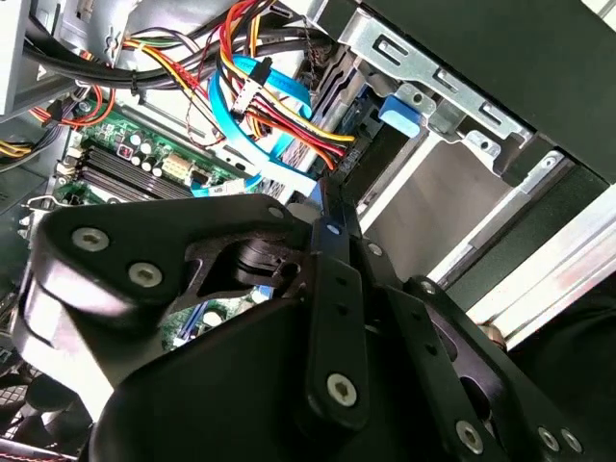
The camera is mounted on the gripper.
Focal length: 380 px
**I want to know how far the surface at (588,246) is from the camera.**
0.375 meters

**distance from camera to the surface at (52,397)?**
0.317 meters

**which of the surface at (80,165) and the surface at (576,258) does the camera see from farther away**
the surface at (576,258)

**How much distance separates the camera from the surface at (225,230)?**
0.095 meters

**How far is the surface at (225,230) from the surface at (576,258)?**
0.413 meters

